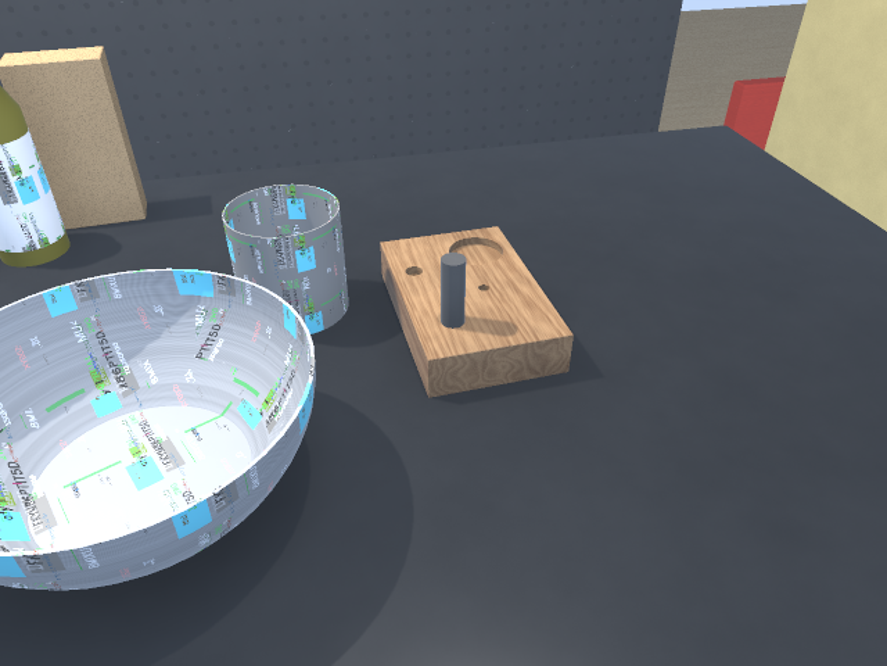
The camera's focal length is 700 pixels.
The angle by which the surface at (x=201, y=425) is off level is 0°.
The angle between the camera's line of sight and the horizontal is 37°.
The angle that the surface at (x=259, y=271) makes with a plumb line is 0°.
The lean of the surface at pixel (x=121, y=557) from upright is 10°.
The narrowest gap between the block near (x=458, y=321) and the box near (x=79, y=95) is 10.4 inches.
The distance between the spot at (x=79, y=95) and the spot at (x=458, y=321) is 15.9 inches.
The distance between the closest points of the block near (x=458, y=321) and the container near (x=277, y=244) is 1.3 inches.
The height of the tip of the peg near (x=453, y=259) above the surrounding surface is 2.0 inches.
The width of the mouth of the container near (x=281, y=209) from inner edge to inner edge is 3.3 inches.
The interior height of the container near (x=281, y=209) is 3.3 inches.
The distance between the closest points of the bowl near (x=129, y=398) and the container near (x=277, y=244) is 1.8 inches.
